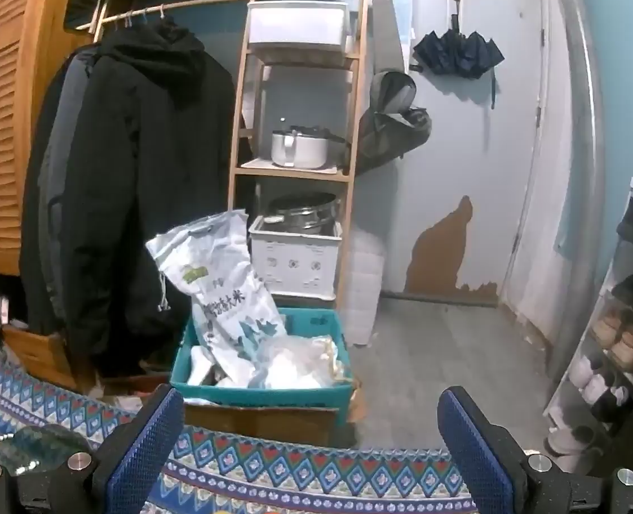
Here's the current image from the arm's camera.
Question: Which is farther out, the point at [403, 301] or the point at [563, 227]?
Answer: The point at [403, 301]

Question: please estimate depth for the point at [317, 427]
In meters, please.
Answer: 0.641 metres

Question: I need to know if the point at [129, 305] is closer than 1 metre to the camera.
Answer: Yep

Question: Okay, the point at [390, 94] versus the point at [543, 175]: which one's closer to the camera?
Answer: The point at [390, 94]

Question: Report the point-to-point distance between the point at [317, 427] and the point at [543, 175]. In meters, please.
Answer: 1.599 metres

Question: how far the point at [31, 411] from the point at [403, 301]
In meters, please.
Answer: 1.653 metres

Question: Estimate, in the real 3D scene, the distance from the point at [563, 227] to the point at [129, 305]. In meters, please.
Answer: 1.753 metres

